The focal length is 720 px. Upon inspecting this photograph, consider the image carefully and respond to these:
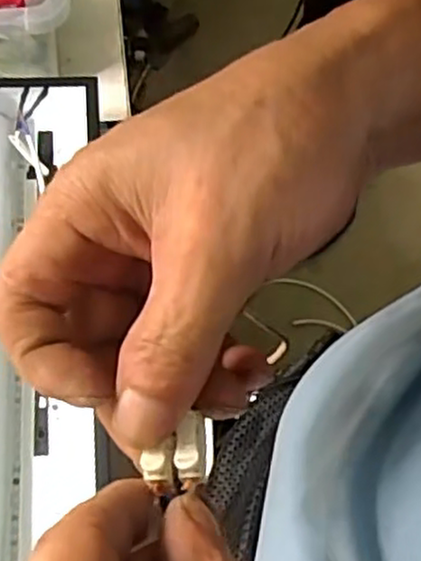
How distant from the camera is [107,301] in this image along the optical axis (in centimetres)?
22.2

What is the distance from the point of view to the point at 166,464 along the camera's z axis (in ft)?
0.670

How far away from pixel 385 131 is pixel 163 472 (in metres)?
0.120

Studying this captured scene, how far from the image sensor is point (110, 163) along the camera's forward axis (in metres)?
0.199

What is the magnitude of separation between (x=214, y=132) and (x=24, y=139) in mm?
417

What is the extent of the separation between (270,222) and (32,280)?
0.235 feet

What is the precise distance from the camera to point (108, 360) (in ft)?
0.725

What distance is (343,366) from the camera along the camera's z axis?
0.955 feet

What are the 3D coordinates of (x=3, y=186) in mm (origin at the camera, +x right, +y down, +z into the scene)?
(-174, -79, 596)

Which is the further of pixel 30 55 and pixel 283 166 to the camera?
pixel 30 55

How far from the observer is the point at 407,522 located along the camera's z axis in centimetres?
21.1

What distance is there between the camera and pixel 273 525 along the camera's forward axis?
0.277 metres

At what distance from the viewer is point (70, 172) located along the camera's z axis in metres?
0.204

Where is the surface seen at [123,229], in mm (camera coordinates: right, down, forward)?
(-25, -15, 203)

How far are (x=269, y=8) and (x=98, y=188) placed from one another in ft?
5.244

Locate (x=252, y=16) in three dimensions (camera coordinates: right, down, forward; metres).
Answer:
(0.095, -0.603, 1.664)

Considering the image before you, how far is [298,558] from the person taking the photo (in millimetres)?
246

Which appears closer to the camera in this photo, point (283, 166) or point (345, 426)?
point (283, 166)

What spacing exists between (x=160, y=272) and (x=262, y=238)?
3.0cm

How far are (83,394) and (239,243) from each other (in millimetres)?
62

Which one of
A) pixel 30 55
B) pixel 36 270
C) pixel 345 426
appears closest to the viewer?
pixel 36 270

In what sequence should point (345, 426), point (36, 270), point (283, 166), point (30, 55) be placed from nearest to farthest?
point (283, 166)
point (36, 270)
point (345, 426)
point (30, 55)
